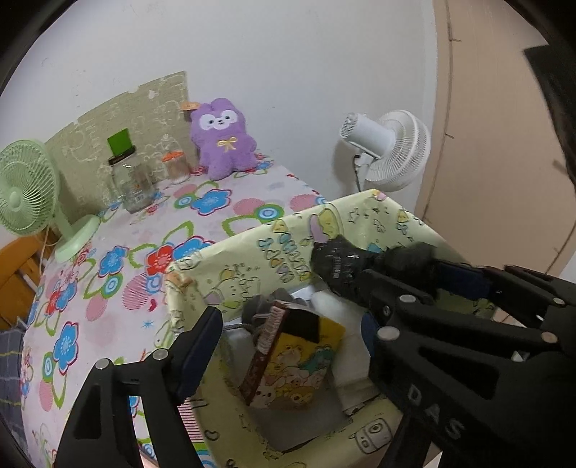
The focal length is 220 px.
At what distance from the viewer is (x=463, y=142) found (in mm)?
677

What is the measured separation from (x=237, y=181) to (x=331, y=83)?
18.69 inches

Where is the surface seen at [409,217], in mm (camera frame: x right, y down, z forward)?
(99, -28, 164)

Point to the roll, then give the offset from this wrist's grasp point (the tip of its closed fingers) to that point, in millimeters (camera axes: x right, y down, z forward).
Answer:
(346,266), offset (41, -23, 28)

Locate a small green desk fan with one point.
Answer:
(25, 191)

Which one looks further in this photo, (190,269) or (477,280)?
(190,269)

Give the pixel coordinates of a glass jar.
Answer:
[130,180]

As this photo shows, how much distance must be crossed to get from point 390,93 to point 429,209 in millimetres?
678

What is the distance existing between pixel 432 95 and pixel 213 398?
4.001 feet

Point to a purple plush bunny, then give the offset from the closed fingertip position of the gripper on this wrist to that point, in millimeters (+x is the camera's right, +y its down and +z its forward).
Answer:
(223, 139), offset (-146, -282, 298)

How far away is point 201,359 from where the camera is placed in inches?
3.04

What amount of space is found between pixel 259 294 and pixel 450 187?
1.12 meters

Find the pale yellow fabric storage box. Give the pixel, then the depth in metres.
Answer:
(288, 248), 0.179 metres

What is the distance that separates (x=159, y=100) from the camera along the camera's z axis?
15.19 inches

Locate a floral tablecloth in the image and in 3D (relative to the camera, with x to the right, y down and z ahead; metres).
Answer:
[119,252], at (-0.309, 0.002, 0.314)

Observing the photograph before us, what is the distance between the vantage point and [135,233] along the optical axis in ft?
1.14

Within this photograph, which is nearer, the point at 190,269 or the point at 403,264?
the point at 403,264

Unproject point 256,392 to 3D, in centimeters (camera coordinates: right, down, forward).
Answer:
(-2.1, 8.7, 11.5)

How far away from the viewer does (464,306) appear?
12.6 centimetres

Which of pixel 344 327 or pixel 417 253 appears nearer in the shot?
pixel 417 253

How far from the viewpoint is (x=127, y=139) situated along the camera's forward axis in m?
0.32

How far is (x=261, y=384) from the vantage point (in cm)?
11.7

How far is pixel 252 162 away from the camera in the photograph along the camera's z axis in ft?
1.56
